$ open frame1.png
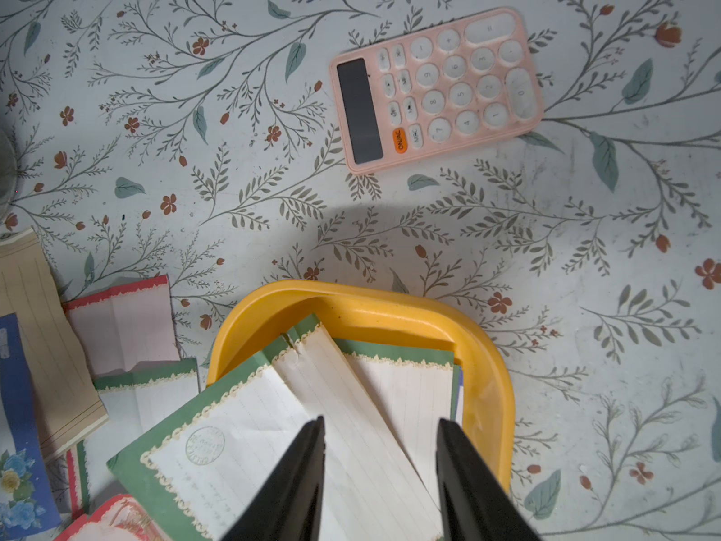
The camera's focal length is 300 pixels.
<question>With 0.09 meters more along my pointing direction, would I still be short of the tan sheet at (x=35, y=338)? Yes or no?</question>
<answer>yes</answer>
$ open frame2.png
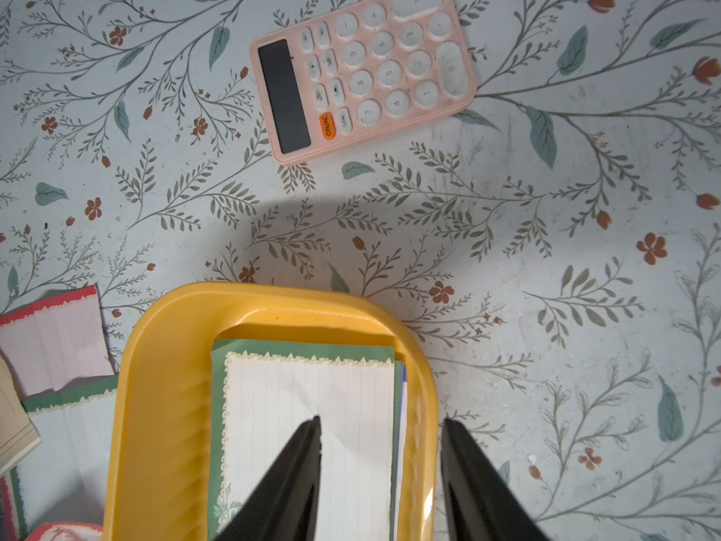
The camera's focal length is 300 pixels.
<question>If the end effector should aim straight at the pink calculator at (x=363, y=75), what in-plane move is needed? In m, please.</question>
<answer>left by 0.017 meters; up by 0.103 meters</answer>
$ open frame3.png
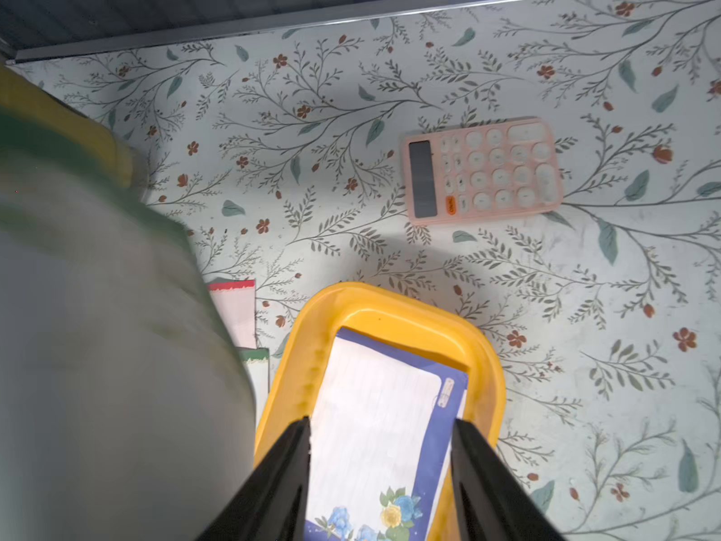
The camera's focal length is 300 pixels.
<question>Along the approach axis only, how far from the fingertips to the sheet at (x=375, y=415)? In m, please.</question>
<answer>0.122 meters</answer>
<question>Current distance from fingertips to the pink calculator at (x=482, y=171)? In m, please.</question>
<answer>0.250 meters</answer>
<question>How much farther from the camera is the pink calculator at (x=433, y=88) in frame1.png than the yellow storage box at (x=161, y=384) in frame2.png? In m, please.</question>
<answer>0.039 meters</answer>
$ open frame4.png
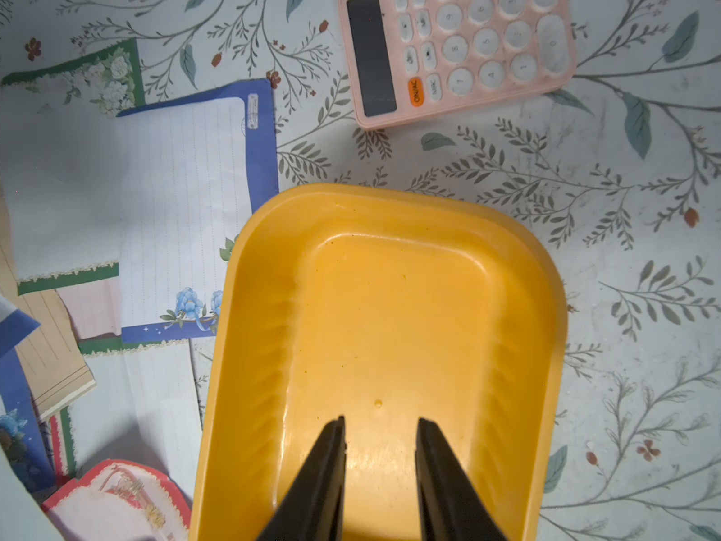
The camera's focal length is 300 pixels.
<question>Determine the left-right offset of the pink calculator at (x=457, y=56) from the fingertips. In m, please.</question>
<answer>right by 0.043 meters</answer>
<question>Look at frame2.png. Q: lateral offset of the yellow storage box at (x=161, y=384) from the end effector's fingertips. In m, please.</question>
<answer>left by 0.131 meters</answer>
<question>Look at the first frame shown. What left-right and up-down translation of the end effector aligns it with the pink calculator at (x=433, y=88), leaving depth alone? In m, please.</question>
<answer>right by 0.032 meters; up by 0.096 meters</answer>
